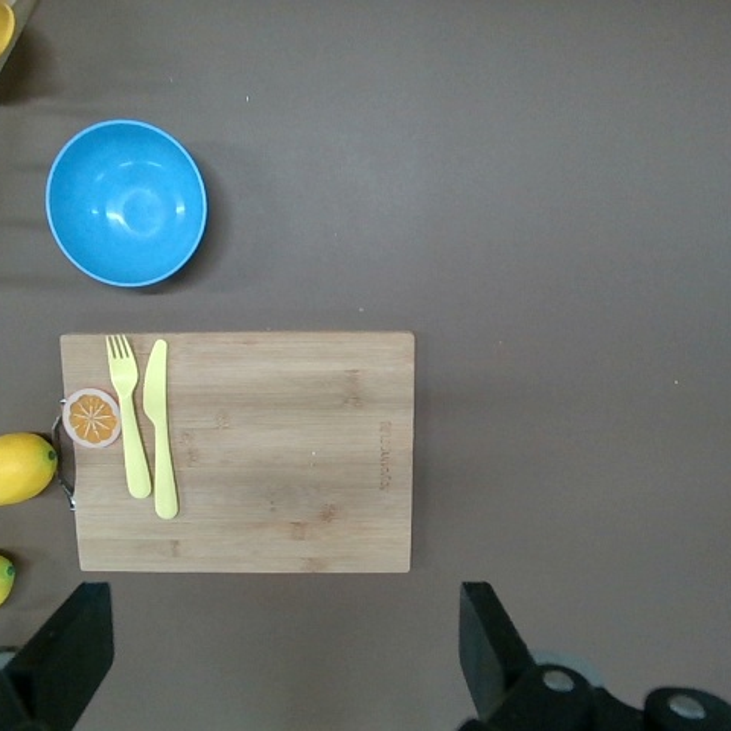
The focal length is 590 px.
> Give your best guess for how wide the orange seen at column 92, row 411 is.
5.4 cm.
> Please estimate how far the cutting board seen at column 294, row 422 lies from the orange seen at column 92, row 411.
19.1 cm.
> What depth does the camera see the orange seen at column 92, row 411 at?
55.4 cm.
